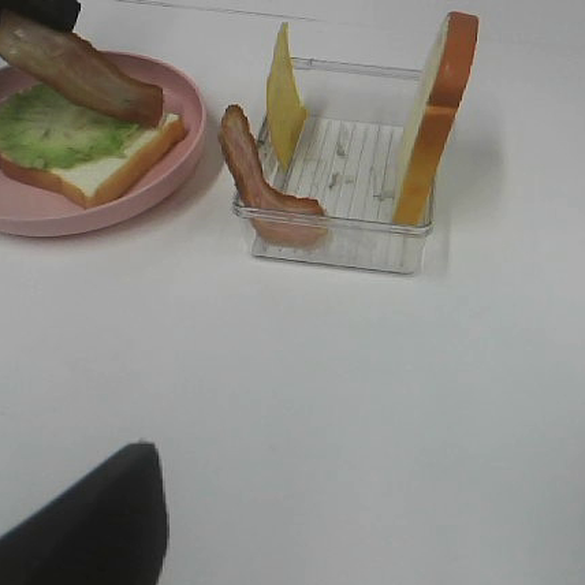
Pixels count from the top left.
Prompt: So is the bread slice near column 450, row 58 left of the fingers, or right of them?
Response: Should be right.

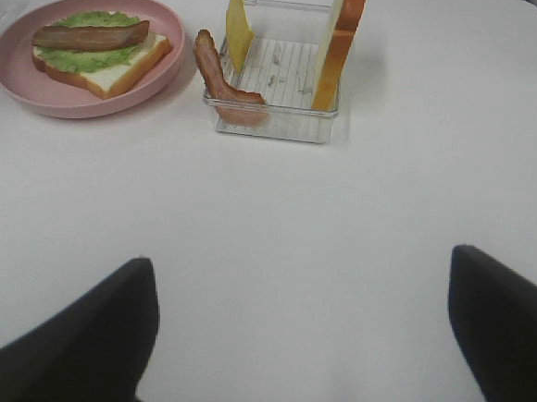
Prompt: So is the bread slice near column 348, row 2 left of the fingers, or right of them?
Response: Should be right.

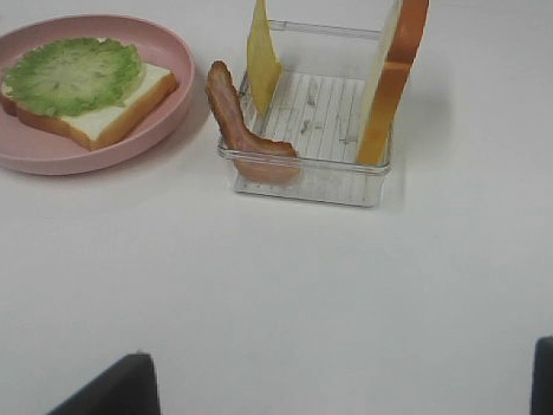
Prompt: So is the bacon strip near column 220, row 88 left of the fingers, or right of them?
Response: Should be left.

